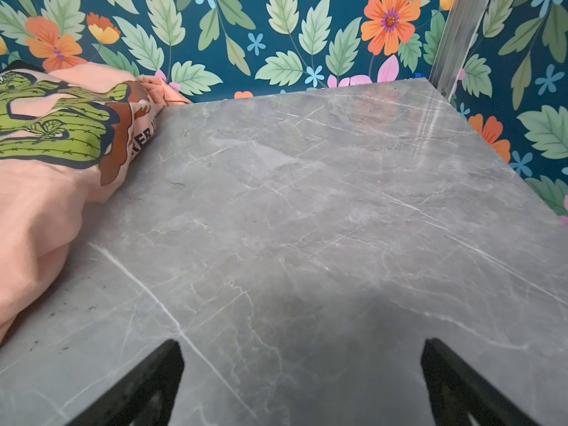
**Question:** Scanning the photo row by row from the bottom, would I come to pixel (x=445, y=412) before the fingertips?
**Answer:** Yes.

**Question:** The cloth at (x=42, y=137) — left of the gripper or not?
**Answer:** Yes

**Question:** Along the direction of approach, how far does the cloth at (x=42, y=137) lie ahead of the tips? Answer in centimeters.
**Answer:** Approx. 15.6 centimeters.

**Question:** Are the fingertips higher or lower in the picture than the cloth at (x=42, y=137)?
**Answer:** Lower.

